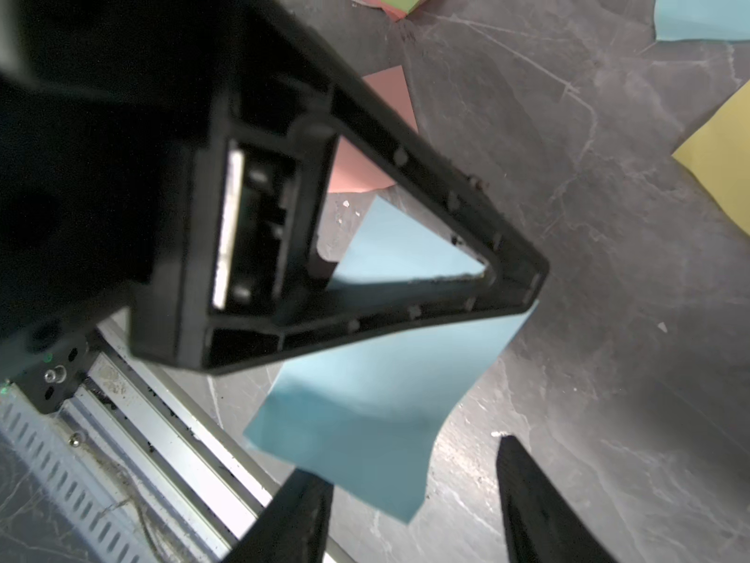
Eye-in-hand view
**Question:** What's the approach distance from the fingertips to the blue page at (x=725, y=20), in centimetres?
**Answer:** 16.7 centimetres

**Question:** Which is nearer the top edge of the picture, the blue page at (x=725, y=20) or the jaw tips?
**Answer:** The blue page at (x=725, y=20)

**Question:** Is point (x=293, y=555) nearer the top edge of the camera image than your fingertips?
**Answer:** No

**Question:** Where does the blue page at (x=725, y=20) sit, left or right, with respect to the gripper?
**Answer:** Right

